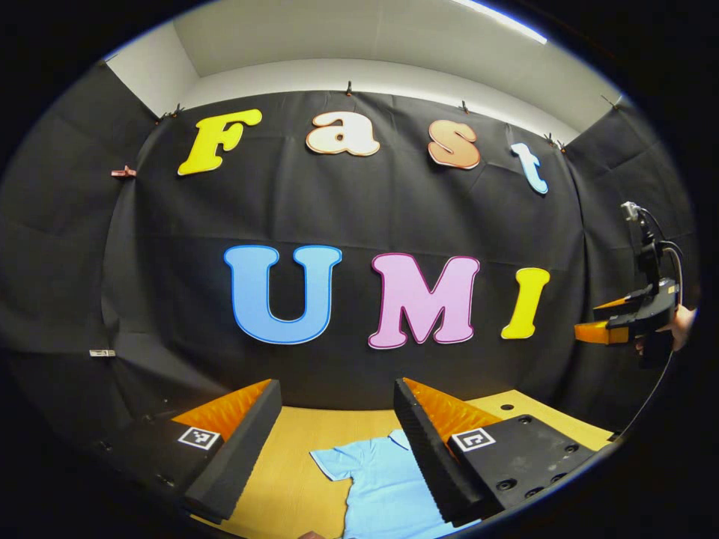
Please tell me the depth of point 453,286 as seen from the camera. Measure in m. Approximately 0.690 m
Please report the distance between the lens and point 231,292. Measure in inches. Approximately 23.9 in
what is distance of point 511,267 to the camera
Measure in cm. Approximately 72.3 cm
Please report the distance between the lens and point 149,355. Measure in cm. Approximately 51.3 cm
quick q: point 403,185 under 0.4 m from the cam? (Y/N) N
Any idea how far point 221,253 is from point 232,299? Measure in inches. Approximately 6.2 in
